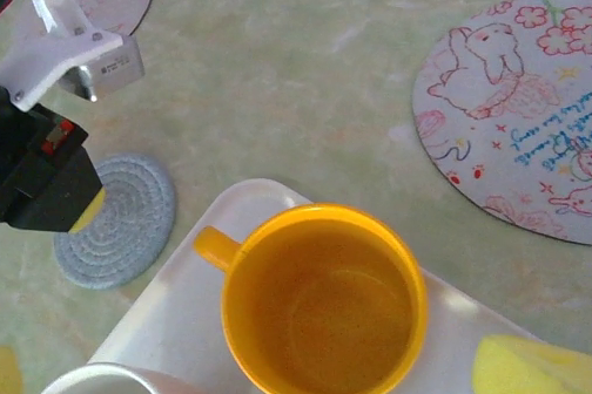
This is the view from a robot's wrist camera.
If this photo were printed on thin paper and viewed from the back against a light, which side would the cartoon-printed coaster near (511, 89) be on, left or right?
left
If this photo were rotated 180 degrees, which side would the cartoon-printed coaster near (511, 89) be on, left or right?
left
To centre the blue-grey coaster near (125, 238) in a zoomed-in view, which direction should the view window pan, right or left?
left
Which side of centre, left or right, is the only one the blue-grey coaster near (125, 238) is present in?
left
